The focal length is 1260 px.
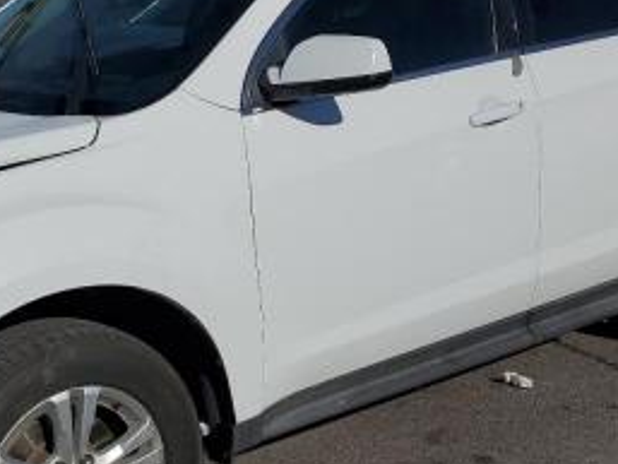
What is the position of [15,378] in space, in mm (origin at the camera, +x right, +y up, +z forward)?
(-705, -353, 2987)

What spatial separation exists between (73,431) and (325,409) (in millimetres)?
891

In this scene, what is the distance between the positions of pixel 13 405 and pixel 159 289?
0.51 m

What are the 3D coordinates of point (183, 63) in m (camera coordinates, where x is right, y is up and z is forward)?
(-0.36, 0.48, 3.59)

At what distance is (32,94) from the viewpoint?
379cm

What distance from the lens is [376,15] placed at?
3.98 metres

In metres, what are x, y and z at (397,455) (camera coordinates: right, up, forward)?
(0.31, -0.78, 4.42)

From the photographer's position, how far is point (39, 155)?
10.4ft

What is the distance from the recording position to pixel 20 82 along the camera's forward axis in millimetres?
3930

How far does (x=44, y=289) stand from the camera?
10.0 feet

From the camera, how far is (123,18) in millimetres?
4078

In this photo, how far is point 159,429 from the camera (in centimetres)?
333

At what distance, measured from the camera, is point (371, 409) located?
15.9ft

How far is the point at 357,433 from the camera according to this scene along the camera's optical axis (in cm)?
461

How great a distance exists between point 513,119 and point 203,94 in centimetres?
117

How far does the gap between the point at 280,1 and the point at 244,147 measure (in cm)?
50
